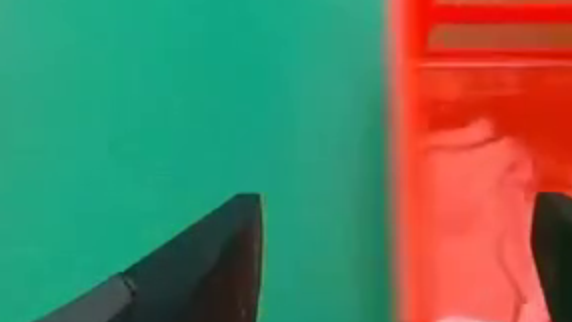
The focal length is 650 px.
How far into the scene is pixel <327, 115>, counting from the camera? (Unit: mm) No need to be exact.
In this image, the depth of pixel <327, 115> is roughly 250 millimetres.
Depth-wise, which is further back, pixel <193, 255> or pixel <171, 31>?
In this photo, of pixel <193, 255> and pixel <171, 31>, the more distant one is pixel <171, 31>.
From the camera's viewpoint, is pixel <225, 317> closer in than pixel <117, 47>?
yes
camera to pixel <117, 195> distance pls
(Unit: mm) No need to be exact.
Measured from the camera, pixel <117, 195> is 248 millimetres away.
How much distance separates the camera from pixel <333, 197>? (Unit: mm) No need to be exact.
The camera is separated from pixel <333, 197> by 239 millimetres.
